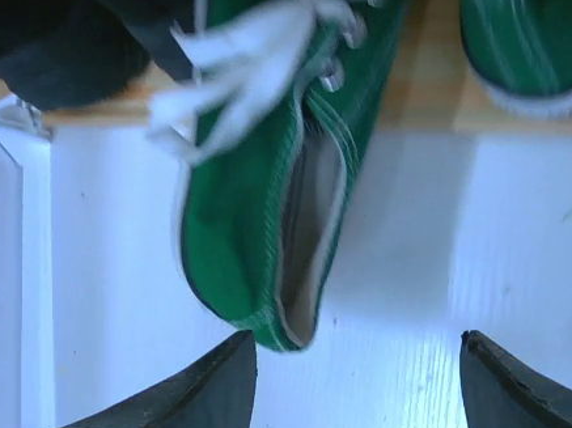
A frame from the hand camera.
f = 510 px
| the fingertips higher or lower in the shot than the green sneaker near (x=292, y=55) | lower |
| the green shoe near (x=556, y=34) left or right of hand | right |
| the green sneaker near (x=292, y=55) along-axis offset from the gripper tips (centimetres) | 8.1 |
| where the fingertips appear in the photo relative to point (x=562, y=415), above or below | above |
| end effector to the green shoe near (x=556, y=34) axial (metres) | 0.073 |
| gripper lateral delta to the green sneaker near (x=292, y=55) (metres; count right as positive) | -0.021 |
